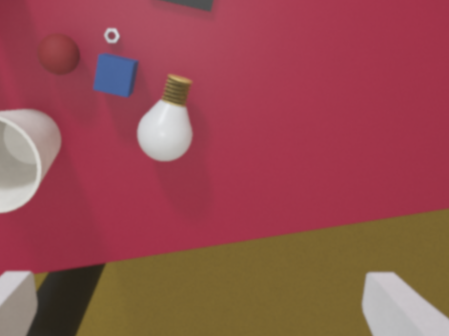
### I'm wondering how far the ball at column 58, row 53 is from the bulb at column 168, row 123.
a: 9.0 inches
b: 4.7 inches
b

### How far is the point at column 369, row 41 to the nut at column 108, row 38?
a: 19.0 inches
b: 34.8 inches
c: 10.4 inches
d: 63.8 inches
c

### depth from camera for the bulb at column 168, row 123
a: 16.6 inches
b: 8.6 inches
a

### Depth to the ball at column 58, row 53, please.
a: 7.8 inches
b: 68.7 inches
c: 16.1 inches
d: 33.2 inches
c

